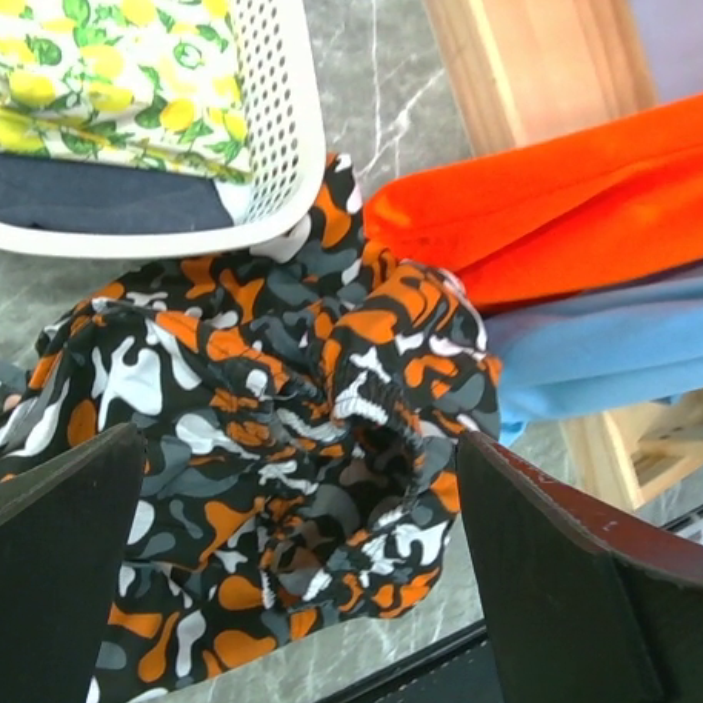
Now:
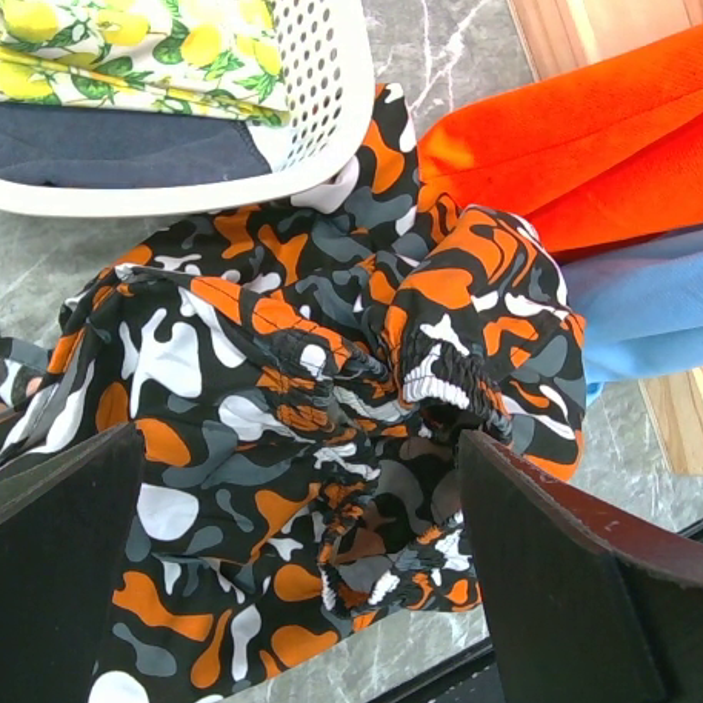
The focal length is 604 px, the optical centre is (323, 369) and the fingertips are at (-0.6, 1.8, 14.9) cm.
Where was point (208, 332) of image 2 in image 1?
[169, 358]
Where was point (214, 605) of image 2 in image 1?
[163, 606]
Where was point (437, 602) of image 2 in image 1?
[366, 606]
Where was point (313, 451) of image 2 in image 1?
[258, 468]
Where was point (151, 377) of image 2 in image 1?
[118, 396]
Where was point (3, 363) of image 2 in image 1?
out of view
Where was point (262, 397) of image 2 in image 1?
[214, 416]
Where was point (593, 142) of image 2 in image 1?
[508, 214]
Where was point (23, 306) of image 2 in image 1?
[4, 331]
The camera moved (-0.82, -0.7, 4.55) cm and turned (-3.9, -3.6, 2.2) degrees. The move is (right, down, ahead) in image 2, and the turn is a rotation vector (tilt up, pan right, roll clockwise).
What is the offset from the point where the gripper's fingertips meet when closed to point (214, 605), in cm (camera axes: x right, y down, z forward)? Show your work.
In image 1: (163, 606)
Lens distortion: small
Without the rotation = (163, 606) rotated by (3.9, 3.6, -2.2) degrees = (214, 562)
Shift in y = 562 - 605 = -43 px
Pixels from centre = 562 - 369 = 193 px
Depth = (focal length * move down - pixels from centre * move ahead) / shift = (604 * (-0.7) - 193 * 4.55) / (-43) = (-422.8 - 878.15) / (-43) = -1300.95 / (-43) = 30.3 cm
Right of the camera = (x - centre x) * depth / focal length = (214 - 323) * 30.3 / 604 = -5.5 cm
Down from the camera = (y - centre y) * depth / focal length = (605 - 369) * 30.3 / 604 = 11.8 cm
From the fingertips = (right, down, depth) - fingertips = (-5.5, 11.8, 30.3) - (-0.6, 1.8, 14.9) = (-4.9, 10.0, 15.4) cm
Between the fingers? no
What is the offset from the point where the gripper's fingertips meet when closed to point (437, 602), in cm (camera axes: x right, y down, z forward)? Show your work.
In image 1: (366, 606)
Lens distortion: small
Without the rotation = (366, 606) rotated by (3.9, 3.6, -2.2) degrees = (411, 559)
Shift in y = 559 - 602 = -43 px
Pixels from centre = 559 - 369 = 190 px
Depth = (focal length * move down - pixels from centre * move ahead) / shift = (604 * (-0.7) - 190 * 4.55) / (-43) = (-422.8 - 864.5) / (-43) = -1287.3 / (-43) = 29.9 cm
Right of the camera = (x - centre x) * depth / focal length = (437 - 323) * 29.9 / 604 = 5.6 cm
Down from the camera = (y - centre y) * depth / focal length = (602 - 369) * 29.9 / 604 = 11.5 cm
From the fingertips = (right, down, depth) - fingertips = (5.6, 11.5, 29.9) - (-0.6, 1.8, 14.9) = (6.2, 9.7, 15.0) cm
Between the fingers? no
